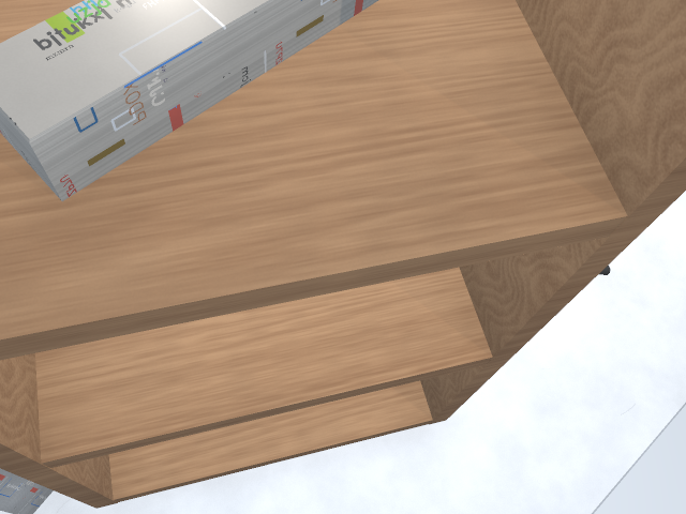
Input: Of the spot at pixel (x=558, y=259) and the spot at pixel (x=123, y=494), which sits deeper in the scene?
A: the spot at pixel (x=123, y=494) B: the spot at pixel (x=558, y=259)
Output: A
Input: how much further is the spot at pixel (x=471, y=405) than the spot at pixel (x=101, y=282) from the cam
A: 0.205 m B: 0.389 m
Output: B
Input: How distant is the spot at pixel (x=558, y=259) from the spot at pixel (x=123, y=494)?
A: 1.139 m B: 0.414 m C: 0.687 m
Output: B
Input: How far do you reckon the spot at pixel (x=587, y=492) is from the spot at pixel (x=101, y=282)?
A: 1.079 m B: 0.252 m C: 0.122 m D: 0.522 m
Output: D
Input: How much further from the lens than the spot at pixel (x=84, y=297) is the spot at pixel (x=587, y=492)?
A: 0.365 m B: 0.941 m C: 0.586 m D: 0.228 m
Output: A
